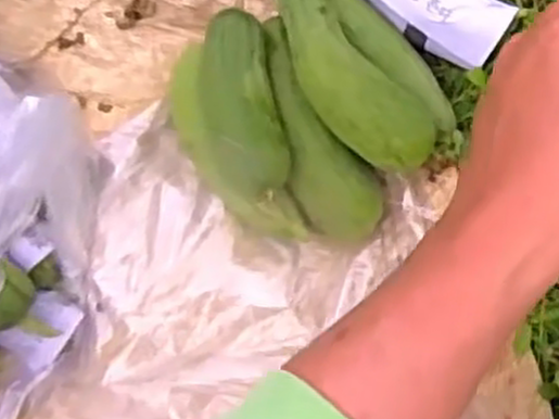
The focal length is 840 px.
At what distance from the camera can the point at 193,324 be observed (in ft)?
2.16

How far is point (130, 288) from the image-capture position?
2.203ft

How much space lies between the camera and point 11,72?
27.11 inches

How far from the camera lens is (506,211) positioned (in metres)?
0.28

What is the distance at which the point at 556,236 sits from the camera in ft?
0.91

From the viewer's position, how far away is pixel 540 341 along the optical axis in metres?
0.60

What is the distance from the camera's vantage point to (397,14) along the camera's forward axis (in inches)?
25.46

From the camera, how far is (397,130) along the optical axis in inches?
24.08
